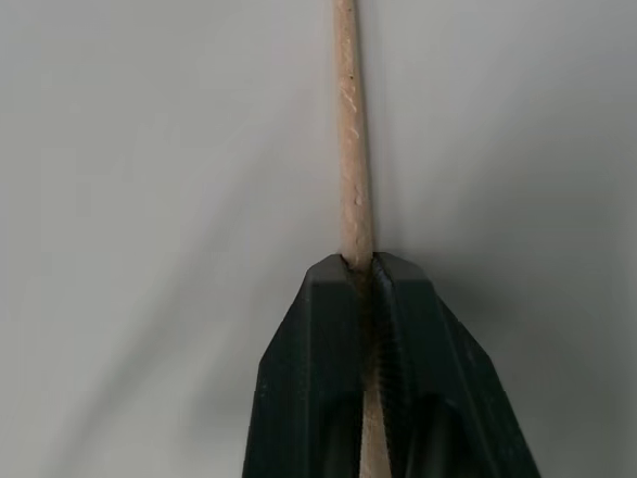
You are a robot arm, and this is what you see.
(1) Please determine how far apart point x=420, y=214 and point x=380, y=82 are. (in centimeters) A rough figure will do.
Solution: approx. 3 centimeters
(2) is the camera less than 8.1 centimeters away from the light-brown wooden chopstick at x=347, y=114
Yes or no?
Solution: no
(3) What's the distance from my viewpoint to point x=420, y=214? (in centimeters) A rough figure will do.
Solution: approx. 10 centimeters
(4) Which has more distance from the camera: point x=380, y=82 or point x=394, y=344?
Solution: point x=380, y=82
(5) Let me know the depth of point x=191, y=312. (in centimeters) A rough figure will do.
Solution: approx. 10 centimeters
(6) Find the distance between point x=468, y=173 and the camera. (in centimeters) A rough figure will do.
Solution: approx. 10 centimeters
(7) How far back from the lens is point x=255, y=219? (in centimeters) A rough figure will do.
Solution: approx. 11 centimeters
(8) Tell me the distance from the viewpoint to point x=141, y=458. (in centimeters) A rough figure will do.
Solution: approx. 10 centimeters
